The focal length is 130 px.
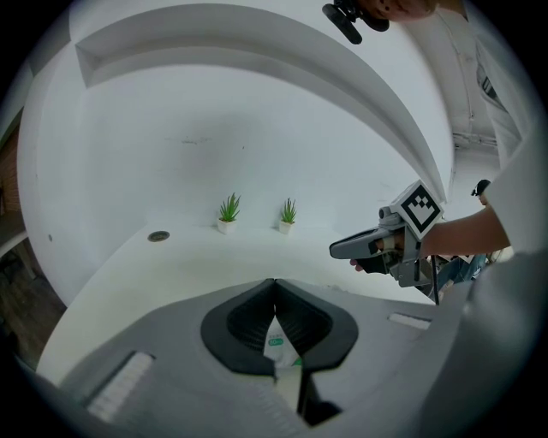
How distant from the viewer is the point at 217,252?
319mm

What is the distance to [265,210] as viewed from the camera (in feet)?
1.60

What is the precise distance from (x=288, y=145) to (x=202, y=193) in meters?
0.34

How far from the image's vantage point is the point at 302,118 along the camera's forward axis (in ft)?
1.35

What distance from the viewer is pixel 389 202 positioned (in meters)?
0.76

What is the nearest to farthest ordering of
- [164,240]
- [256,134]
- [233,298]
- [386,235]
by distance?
[233,298], [386,235], [164,240], [256,134]

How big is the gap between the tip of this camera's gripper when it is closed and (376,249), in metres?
0.16

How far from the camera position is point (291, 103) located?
379 millimetres

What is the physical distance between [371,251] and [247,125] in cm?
47.3

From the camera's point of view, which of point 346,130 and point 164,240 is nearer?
point 164,240

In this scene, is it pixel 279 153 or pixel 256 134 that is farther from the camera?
pixel 279 153

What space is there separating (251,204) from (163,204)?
1.023 feet

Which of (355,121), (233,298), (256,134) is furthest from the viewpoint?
(355,121)

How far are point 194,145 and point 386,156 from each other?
1005 mm

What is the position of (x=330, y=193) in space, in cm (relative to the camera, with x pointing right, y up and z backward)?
(26.0, 10.7, -55.6)

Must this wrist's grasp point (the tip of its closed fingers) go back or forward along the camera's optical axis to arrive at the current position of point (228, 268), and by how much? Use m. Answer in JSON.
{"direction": "forward", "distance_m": 0.166}

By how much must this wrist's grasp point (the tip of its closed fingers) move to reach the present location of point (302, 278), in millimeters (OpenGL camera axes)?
(59, -90, -172)

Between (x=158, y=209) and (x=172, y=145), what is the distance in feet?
0.72

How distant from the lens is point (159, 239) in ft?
0.99

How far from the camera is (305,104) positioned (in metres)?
0.39

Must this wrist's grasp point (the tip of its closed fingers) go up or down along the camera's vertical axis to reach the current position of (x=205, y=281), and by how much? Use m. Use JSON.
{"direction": "down", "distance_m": 0.074}

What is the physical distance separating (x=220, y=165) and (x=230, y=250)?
0.27 meters

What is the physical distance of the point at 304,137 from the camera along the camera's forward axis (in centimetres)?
43.7

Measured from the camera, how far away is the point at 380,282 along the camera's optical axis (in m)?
0.28

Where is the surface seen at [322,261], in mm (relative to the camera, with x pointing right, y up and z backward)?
(144, -131, -359)

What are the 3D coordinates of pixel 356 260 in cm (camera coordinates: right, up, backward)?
(15.5, -8.1, -21.1)

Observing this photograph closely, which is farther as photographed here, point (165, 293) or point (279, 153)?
point (279, 153)
